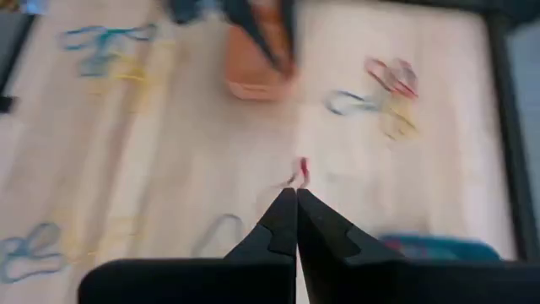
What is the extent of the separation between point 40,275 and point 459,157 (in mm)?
568

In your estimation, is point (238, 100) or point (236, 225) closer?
point (236, 225)

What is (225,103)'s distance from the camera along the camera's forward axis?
396 millimetres

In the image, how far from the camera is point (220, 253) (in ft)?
1.12

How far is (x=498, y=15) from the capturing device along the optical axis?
0.45 meters

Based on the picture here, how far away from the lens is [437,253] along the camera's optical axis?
1.127 ft

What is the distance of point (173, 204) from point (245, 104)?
170 mm

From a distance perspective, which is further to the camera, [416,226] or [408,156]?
[408,156]

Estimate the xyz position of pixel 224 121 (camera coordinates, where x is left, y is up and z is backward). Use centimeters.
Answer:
(6.7, 4.8, -38.8)

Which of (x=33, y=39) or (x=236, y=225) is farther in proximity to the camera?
(x=33, y=39)

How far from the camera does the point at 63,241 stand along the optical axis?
0.34 m

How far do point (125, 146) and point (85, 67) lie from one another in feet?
0.47

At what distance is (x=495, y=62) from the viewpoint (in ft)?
1.42

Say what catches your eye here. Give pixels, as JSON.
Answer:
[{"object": "thin red rubber band", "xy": [303, 169]}]

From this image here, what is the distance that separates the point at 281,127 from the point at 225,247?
17.8 cm

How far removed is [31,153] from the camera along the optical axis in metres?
0.36

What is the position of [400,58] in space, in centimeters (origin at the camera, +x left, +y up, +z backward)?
(-20.5, 15.2, -43.0)

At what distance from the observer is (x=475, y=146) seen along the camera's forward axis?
395 mm
